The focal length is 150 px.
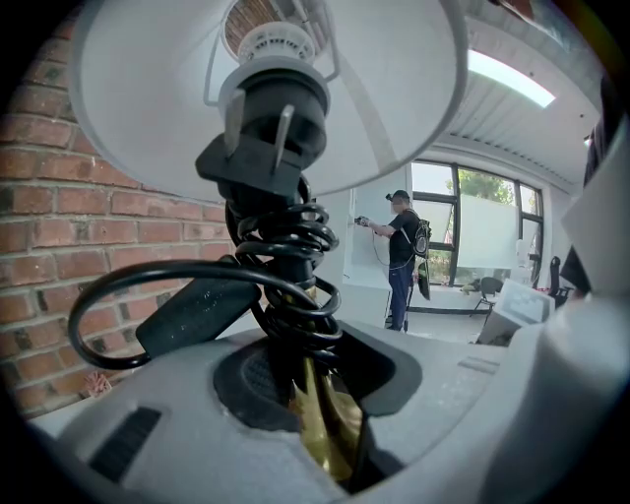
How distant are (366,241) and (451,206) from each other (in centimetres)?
181.1

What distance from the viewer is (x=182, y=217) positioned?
0.311 meters

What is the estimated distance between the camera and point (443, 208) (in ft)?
6.953

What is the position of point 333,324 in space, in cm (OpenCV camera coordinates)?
(1.1, 4.6, 8.7)

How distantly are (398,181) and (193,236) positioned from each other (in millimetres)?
2522

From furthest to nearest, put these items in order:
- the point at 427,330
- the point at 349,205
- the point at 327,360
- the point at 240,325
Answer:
the point at 427,330 > the point at 349,205 > the point at 240,325 > the point at 327,360

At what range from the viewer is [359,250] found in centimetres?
215.6

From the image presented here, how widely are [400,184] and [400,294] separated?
1.624 m

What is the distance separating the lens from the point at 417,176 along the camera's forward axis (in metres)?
2.170

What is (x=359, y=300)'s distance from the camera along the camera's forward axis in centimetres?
106.6

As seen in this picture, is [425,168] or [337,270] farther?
[425,168]

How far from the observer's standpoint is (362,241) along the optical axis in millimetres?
2134

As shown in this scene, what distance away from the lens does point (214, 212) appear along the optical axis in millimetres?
406

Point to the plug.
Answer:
(261, 149)

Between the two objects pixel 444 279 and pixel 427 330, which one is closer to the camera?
pixel 427 330

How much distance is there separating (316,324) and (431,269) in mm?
3031

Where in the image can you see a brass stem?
(320, 424)

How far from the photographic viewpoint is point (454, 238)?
2.080 metres

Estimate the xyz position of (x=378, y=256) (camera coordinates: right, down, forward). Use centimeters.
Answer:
(91.7, 8.1, 209.3)
